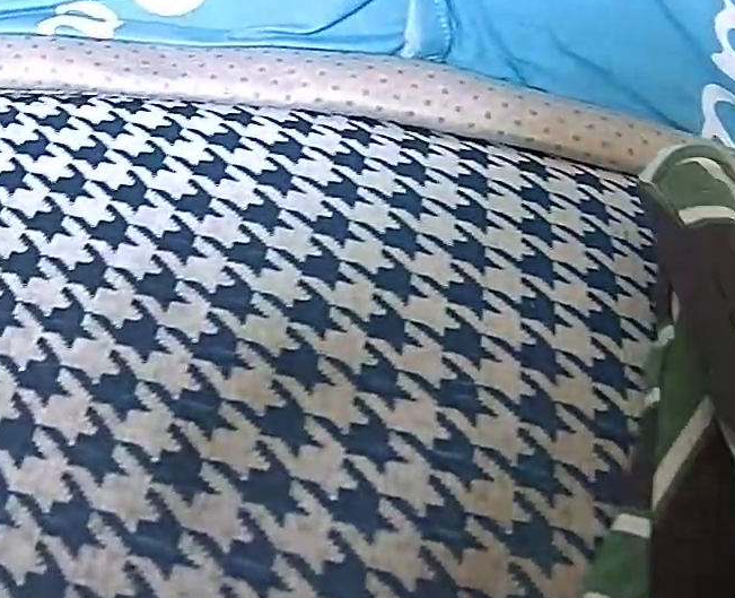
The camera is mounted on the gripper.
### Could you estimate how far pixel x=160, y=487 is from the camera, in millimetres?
219 mm

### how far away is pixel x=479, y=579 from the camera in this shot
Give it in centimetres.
21.6 cm

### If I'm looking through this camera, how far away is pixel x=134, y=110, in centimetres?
35.1 cm

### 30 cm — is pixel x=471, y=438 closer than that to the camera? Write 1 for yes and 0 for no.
1

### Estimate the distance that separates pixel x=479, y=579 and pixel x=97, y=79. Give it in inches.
10.5 in

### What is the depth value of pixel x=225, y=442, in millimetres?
233 mm

